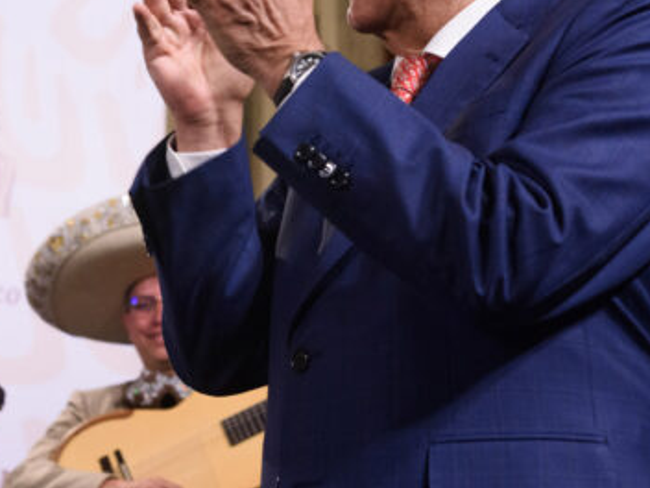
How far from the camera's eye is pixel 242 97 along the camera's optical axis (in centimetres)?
159

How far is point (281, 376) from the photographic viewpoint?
1523mm

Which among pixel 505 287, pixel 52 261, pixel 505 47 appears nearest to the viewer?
pixel 505 287

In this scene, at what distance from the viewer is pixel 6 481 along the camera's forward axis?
3568 millimetres

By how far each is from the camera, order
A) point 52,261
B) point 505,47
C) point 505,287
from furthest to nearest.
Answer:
point 52,261
point 505,47
point 505,287

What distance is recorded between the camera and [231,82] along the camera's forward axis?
158 cm

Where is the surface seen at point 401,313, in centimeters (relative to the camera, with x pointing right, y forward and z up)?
(7, 140, -6)

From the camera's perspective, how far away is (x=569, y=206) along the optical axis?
1.29m

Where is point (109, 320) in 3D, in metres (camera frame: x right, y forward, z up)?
(-0.53, 3.85, -0.19)

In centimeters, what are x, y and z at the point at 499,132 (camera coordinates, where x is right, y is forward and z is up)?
(16, 143, 10)

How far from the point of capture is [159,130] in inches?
154

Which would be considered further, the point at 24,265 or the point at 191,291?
the point at 24,265

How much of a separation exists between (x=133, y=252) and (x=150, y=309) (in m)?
0.17

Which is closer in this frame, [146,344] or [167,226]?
[167,226]

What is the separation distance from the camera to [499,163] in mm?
1334

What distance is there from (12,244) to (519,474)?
2612 millimetres

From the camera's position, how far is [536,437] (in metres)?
1.31

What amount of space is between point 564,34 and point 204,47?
39 centimetres

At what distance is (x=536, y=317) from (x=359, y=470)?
207 millimetres

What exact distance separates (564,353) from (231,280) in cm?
43

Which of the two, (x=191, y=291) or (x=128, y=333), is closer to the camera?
(x=191, y=291)

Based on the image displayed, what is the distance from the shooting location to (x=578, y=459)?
1306 millimetres

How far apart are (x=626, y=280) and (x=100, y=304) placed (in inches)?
101
